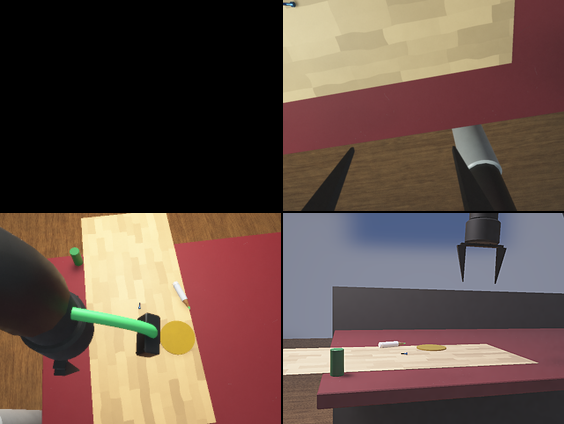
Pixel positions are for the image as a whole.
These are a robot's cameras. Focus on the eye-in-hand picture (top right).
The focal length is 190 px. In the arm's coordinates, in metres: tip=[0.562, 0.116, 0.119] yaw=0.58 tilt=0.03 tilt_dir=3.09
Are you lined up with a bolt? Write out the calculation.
Bolt: pixel (290, 4)
Where the gripper would land: (413, 67)
Gap right in the picture ≈ -0.174 m
Gap up in the picture ≈ 0.094 m
Picture right, in the arm's axes = (cos(yaw), sin(yaw)) = (cos(0.58), sin(0.58)) = (0.836, 0.548)
Picture up, in the arm's axes = (-sin(yaw), cos(yaw)) = (-0.548, 0.836)
Move = gap right * picture right + gap up * picture up = -0.174 * (0.836, 0.548) + 0.094 * (-0.548, 0.836) = (-0.197, -0.017) m
Goal = tip + move = (0.562, 0.116) + (-0.197, -0.017) = (0.365, 0.099) m
Distance to move = sqrt((-0.197)^2 + (-0.017)^2) = 0.198 m
Lined up (within 0.02 m)? 0.198 >= 0.02, so no
